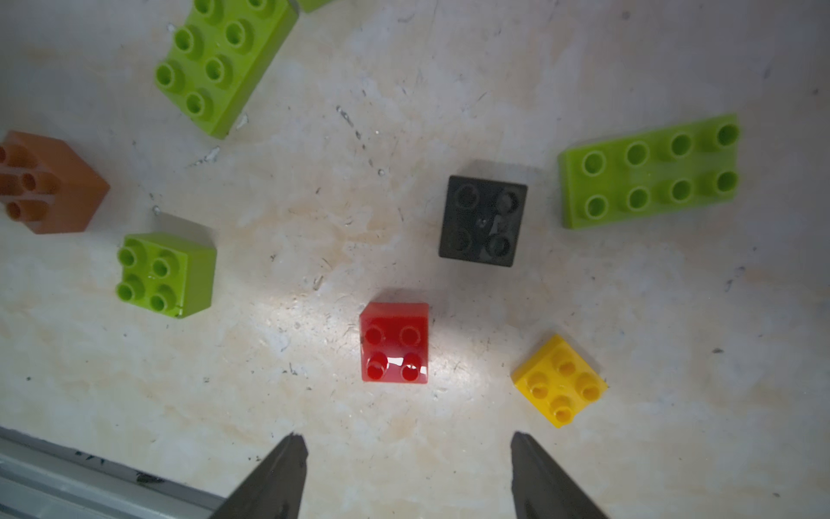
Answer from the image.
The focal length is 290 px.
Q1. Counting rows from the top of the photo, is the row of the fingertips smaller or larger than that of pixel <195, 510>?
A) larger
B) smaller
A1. B) smaller

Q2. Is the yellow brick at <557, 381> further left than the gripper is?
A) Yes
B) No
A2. B) No

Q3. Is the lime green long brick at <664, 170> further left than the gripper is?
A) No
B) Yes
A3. A) No

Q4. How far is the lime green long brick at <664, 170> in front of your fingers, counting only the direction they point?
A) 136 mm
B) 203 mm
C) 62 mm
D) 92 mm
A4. C) 62 mm

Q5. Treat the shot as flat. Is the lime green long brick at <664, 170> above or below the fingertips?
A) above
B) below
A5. A) above

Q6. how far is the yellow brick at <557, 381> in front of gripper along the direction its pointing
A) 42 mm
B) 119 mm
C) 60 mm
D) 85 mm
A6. A) 42 mm

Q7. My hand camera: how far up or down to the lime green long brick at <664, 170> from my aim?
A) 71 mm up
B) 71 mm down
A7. A) 71 mm up

